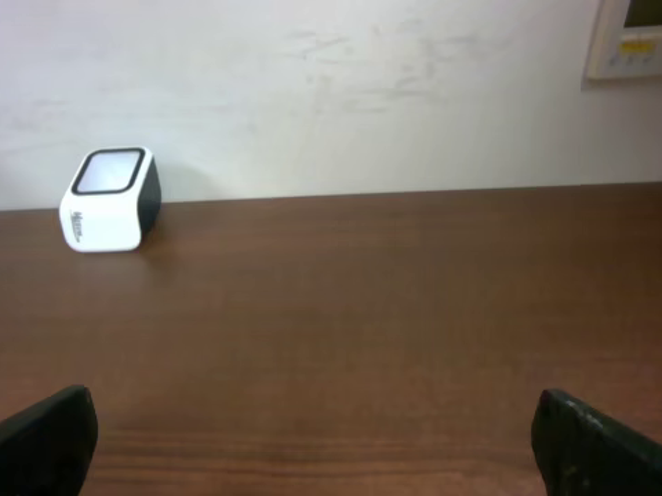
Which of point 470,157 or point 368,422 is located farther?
point 470,157

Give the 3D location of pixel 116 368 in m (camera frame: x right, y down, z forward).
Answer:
(-0.170, 0.096, 0.347)

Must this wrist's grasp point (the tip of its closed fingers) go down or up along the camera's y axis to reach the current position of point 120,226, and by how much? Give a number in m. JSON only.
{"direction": "up", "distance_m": 0.059}

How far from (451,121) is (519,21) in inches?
5.19

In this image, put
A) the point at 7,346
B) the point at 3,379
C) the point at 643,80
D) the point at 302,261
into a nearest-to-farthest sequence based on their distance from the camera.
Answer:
the point at 3,379
the point at 7,346
the point at 302,261
the point at 643,80

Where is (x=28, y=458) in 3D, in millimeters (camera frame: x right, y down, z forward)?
(-50, 35, 72)

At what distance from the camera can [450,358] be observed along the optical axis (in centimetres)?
34.7

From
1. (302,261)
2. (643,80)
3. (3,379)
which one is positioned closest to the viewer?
(3,379)

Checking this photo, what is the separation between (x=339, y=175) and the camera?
0.61 metres

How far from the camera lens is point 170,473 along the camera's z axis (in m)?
0.27

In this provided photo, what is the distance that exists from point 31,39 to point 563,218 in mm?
679

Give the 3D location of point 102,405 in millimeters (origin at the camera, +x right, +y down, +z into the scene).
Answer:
(-164, 114, 314)

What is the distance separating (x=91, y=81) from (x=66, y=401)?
58.0cm

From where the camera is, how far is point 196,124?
576 mm

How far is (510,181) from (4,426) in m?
0.64

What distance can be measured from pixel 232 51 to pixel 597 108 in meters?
0.46

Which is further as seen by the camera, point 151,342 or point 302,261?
point 302,261

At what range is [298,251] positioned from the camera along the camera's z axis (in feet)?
1.63

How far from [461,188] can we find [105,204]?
45.4 centimetres

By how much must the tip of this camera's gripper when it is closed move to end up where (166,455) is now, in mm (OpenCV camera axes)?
(-100, 97, 183)

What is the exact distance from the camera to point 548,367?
0.34 meters

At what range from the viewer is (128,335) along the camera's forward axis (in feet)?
1.25

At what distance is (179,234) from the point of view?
1.793ft

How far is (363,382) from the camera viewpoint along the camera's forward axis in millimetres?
328

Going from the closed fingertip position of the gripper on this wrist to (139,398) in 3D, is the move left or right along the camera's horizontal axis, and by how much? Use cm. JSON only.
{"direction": "left", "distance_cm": 13.5}

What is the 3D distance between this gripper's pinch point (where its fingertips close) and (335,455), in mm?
204

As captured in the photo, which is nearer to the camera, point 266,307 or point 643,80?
point 266,307
